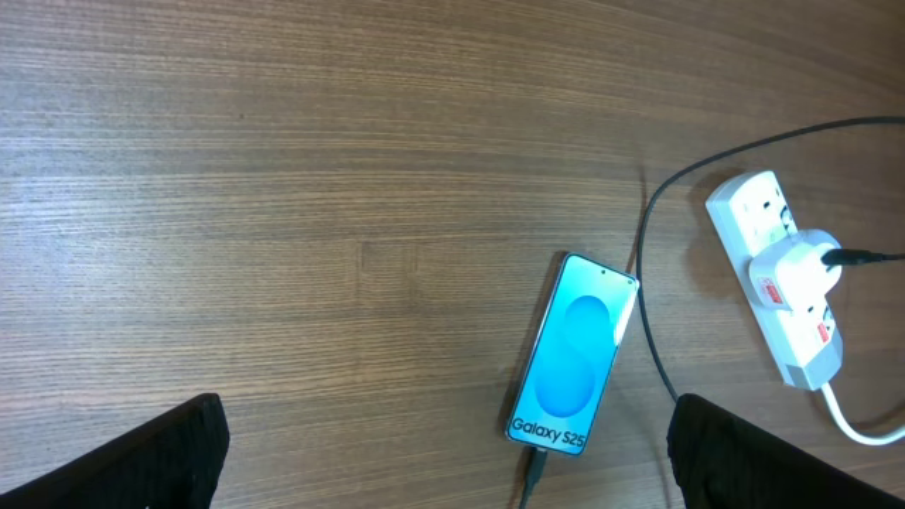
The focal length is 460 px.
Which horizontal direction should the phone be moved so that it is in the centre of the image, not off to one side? left
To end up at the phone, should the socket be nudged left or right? left
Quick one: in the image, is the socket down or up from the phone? up
